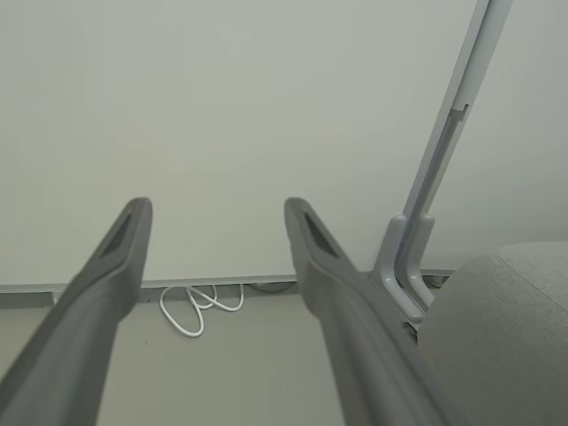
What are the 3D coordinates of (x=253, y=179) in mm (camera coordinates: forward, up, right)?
(712, 68, -59)

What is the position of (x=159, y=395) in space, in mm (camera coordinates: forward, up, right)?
(630, -324, -220)

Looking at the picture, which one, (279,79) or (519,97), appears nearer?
(279,79)

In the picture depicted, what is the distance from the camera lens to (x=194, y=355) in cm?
71.7

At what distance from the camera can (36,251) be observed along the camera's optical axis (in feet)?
2.093

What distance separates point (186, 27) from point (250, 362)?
636mm

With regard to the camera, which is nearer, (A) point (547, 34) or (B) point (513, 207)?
(A) point (547, 34)

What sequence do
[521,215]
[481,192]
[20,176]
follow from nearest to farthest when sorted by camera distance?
[20,176]
[481,192]
[521,215]

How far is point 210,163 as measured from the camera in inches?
26.20

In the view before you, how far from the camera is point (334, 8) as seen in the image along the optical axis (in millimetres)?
596

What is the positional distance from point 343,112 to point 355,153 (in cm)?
9.6

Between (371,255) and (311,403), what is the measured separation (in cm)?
37.8

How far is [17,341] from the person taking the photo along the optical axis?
25.21 inches

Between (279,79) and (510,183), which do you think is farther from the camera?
(510,183)

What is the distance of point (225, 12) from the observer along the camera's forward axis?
54.1cm

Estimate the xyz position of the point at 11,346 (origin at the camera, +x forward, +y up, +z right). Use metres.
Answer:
(0.629, -0.262, -0.520)

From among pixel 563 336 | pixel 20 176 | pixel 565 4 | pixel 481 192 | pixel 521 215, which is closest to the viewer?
pixel 563 336

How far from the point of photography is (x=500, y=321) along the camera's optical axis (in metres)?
0.548

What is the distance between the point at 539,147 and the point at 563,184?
177 millimetres

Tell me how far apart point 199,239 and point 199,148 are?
0.203 meters

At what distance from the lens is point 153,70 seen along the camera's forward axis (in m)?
0.549

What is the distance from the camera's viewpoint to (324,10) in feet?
1.942
